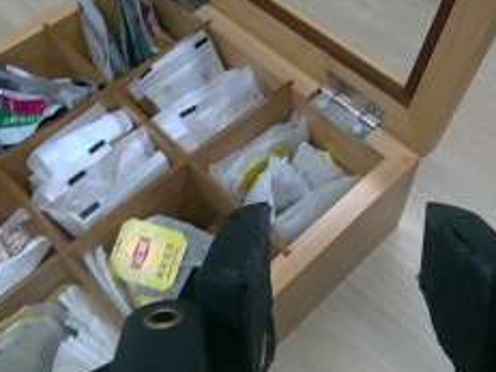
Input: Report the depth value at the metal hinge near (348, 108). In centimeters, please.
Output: Looks like 24.0 cm.
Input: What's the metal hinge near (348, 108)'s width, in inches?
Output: It's about 0.8 in across.
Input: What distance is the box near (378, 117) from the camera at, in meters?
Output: It's 0.233 m away.
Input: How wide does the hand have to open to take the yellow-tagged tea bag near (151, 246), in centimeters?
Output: It's about 3.1 cm across.
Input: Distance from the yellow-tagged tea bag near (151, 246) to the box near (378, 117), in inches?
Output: They're about 5.0 in apart.
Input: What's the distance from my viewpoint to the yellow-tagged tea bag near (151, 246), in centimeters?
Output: Close to 21.6 cm.
